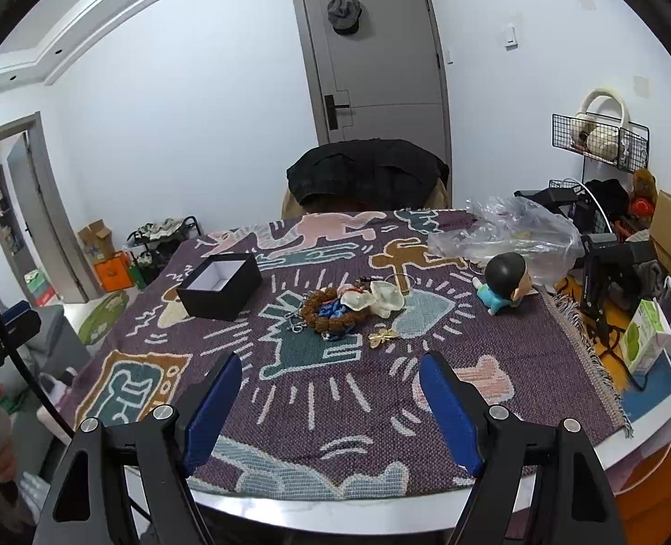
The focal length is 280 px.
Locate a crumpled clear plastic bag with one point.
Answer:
(508, 235)

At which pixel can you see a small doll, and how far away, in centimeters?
[504,287], 31.1 centimeters

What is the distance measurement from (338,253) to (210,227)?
178.3 centimetres

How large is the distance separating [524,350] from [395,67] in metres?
1.794

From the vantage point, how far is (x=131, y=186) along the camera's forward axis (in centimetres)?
178.2

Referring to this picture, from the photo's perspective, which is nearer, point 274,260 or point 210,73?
point 274,260

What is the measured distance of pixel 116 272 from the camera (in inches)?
81.87

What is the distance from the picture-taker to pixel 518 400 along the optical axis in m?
0.234

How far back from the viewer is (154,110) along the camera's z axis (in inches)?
58.69

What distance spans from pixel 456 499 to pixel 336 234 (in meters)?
0.554

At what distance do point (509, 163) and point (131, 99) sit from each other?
2.473m

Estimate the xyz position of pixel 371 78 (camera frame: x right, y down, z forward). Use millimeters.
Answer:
(233, -1220, 1459)

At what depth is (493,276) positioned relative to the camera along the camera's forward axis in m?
0.325

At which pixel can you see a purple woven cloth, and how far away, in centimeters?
[326, 401], 28.2 centimeters

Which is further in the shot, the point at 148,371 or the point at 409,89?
the point at 409,89

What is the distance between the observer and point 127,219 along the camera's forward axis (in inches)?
76.47

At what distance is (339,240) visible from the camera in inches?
24.06

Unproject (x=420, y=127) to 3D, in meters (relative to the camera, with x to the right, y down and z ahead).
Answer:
(0.564, -0.957, 1.625)

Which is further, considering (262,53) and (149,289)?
(262,53)

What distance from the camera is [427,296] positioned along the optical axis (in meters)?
0.406
